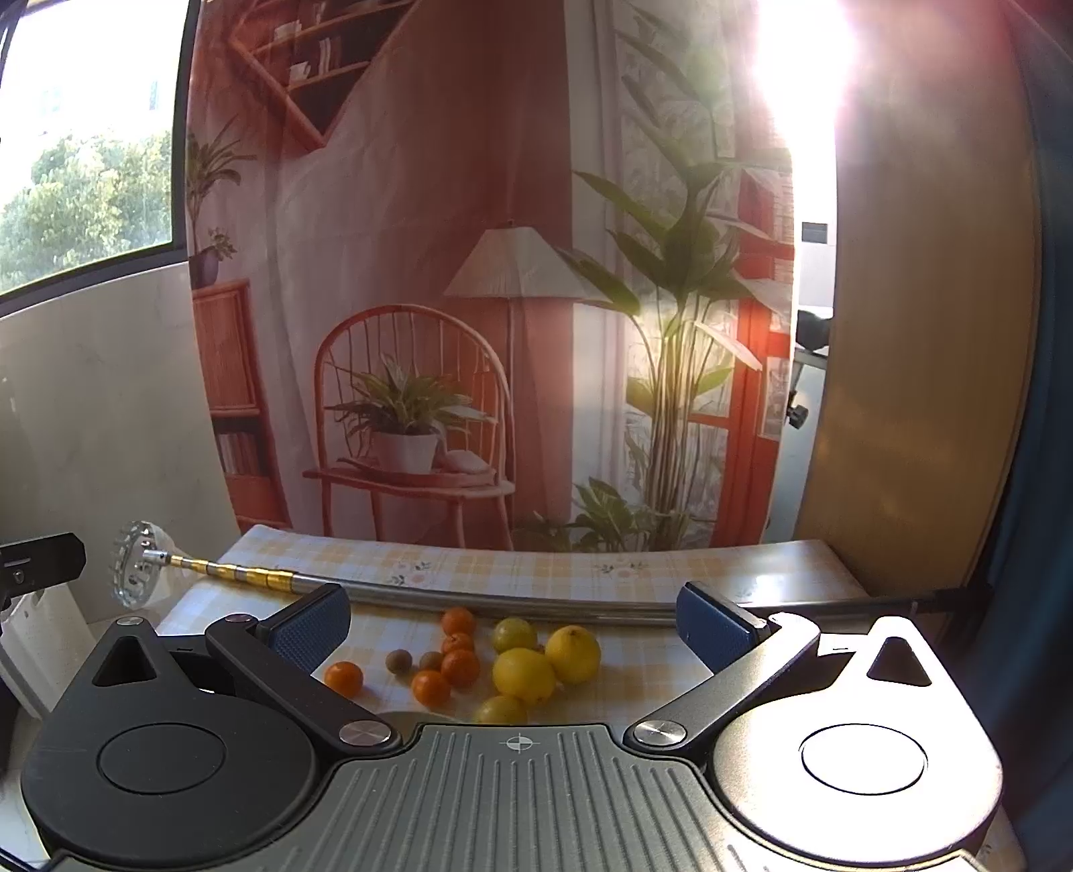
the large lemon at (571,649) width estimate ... 5 cm
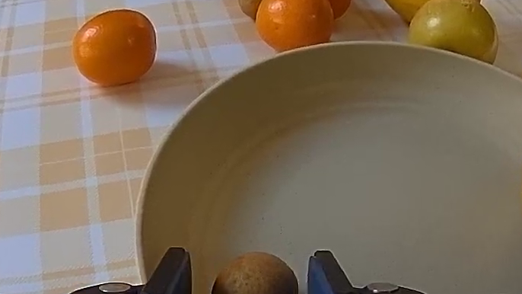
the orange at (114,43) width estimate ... 4 cm
